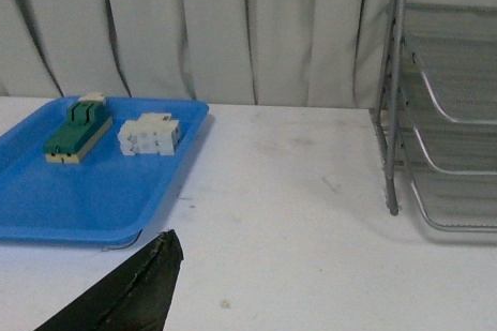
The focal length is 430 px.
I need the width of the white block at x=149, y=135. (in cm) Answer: Probably around 8.5 centimetres.
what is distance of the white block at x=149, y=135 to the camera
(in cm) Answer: About 59.5 centimetres.
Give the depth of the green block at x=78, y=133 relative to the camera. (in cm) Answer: The green block at x=78, y=133 sits about 59.8 centimetres away.
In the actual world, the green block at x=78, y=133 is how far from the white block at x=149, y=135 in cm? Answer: The distance is about 10.2 centimetres.
